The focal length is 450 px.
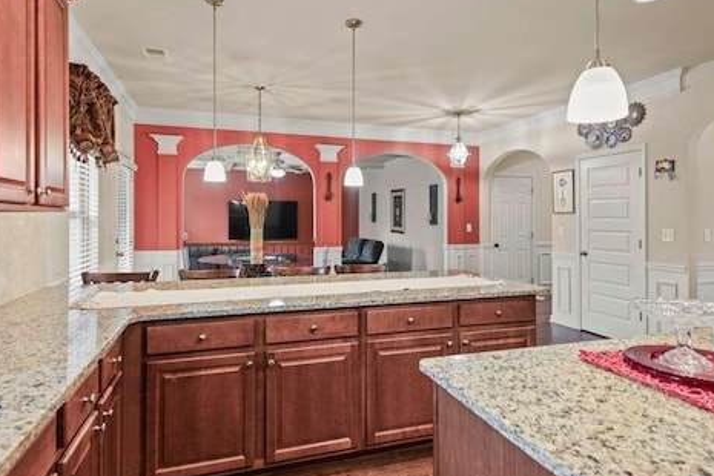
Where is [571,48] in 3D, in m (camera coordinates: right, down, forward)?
(1.70, -1.51, 3.49)

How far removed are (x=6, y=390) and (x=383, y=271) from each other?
2.86 m

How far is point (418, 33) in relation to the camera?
3221mm

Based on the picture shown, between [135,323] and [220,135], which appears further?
[220,135]

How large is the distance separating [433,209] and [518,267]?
1738 mm

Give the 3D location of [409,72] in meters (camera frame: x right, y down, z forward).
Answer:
(0.48, -1.54, 4.11)

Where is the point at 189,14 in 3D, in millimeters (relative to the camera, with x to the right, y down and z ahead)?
(-1111, -1486, 2923)

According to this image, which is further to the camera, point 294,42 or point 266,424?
point 294,42

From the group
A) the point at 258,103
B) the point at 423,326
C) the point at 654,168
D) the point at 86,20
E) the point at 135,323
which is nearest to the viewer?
the point at 135,323

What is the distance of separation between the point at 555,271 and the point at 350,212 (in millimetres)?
6548

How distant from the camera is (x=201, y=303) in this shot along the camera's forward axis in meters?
2.28

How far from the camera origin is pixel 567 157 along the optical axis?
536 cm

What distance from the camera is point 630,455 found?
0.91 meters

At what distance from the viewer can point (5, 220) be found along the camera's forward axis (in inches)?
85.4

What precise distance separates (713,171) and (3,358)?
562 cm

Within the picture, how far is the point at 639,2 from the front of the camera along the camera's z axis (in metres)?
2.75

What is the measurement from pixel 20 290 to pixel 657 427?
9.07ft

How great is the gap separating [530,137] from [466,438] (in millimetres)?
5392

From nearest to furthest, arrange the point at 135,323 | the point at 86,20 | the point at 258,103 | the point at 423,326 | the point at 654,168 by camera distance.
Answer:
the point at 135,323 → the point at 423,326 → the point at 86,20 → the point at 654,168 → the point at 258,103

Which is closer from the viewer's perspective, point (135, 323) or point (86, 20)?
point (135, 323)

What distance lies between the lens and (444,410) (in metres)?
1.42

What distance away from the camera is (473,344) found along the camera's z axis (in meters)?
2.66

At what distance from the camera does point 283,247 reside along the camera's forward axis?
10.1m
